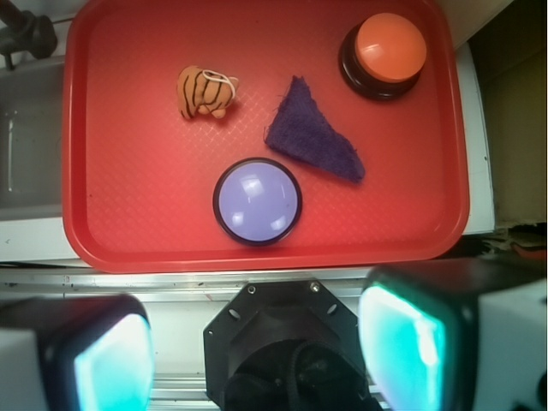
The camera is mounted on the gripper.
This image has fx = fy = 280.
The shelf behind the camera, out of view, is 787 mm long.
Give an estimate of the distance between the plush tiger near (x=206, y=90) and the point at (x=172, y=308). The actual distance between the plush tiger near (x=206, y=90) and the point at (x=172, y=308) is close to 226 mm.
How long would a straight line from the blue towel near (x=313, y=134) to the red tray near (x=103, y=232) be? The straight-line distance between the blue towel near (x=313, y=134) and the red tray near (x=103, y=232) is 242 mm.
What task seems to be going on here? Handling objects on a tray
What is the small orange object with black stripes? It looks like a small toy tiger.
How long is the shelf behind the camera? The shelf is 787 mm long.
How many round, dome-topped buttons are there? There are two round, dome-topped buttons.
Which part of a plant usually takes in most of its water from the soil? The roots usually take in most of a plant's water.
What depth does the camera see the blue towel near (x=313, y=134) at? Looking through the camera, the blue towel near (x=313, y=134) is about 284 mm away.
